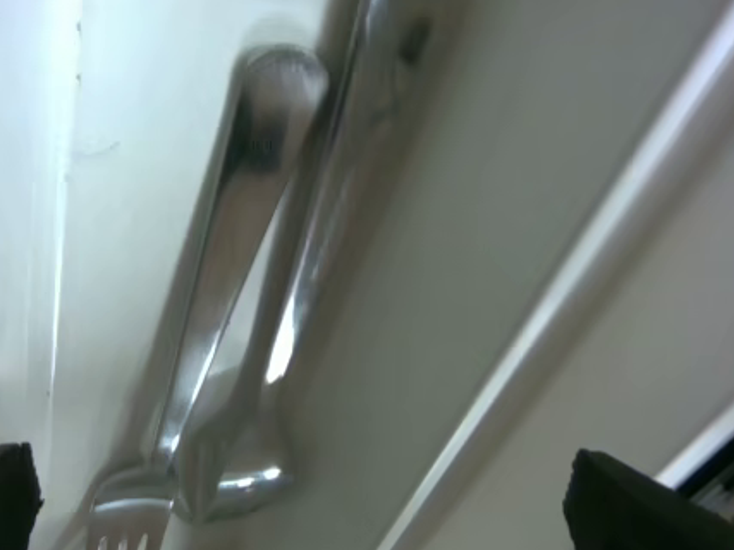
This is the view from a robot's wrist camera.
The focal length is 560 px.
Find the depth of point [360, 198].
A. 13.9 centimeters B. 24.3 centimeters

A. 13.9 centimeters

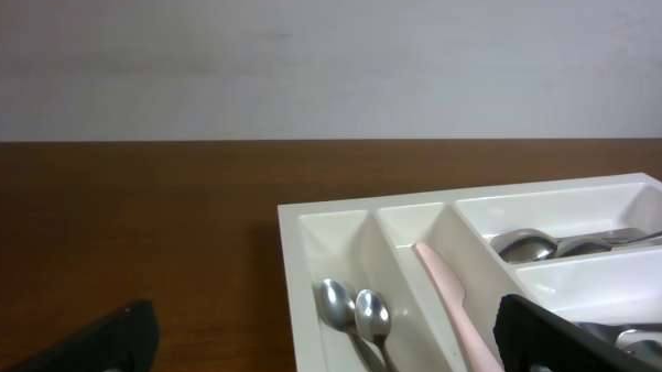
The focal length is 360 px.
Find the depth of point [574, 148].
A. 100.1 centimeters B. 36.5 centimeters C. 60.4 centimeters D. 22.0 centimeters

C. 60.4 centimeters

